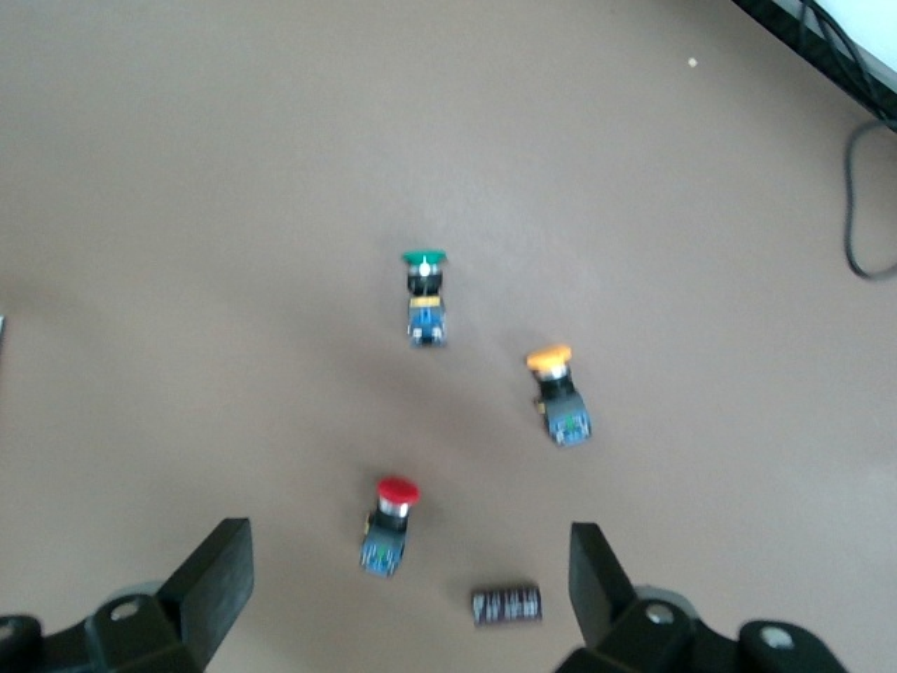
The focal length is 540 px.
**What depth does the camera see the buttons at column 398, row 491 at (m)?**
about 0.476m

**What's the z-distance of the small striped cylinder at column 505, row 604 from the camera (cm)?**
about 48.2cm

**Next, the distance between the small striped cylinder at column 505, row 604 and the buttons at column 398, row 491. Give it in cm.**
about 14.0cm

